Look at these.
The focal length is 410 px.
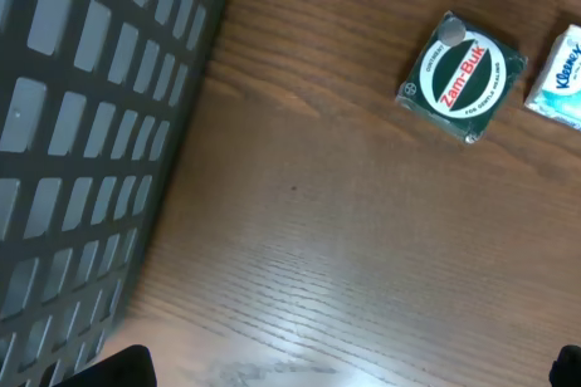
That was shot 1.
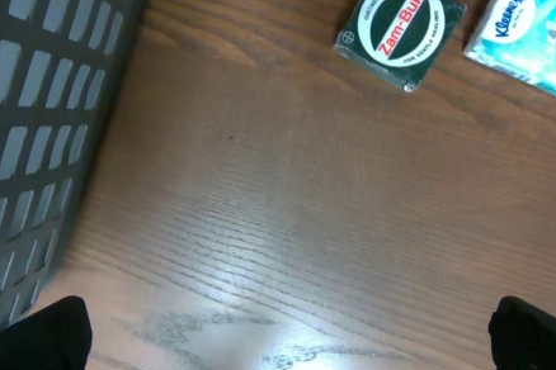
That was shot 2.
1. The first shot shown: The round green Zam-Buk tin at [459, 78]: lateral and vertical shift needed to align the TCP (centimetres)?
Right by 7 cm and up by 4 cm
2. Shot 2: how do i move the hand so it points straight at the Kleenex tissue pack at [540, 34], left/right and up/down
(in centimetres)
Right by 16 cm and up by 4 cm
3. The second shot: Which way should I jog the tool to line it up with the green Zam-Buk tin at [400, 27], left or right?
Right
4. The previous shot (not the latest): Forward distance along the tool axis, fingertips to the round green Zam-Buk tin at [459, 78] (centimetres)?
21 cm
